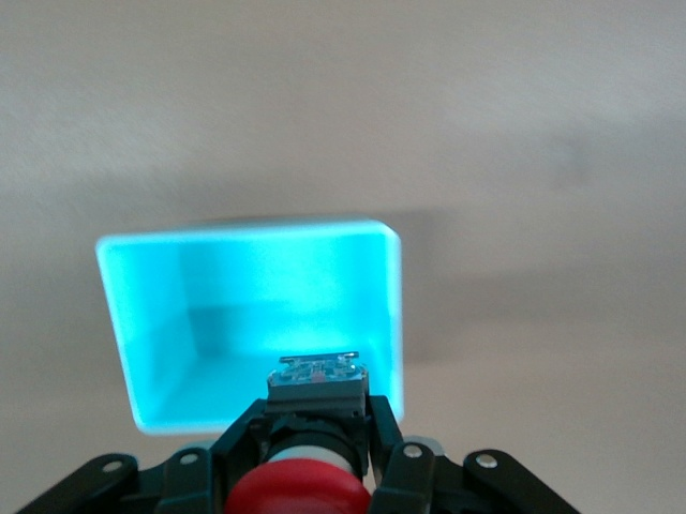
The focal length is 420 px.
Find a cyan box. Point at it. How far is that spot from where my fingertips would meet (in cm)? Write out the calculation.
Where the fingertips would meet: pixel (320, 418), depth: about 16.4 cm
Cyan box: pixel (212, 302), depth: about 28.0 cm
Ahead = object depth - fingertip depth = 28.0 - 16.4 = 11.6 cm
Right of the fingertips: about -8.0 cm
Down from the fingertips: about -3.5 cm
Total distance = sqrt(ahead^2 + right^2 + down^2) = sqrt(11.6^2 + (-8.0)^2 + (-3.5)^2) = 14.5 cm
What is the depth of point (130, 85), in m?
0.246
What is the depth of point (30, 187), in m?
0.262
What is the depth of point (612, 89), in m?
0.245
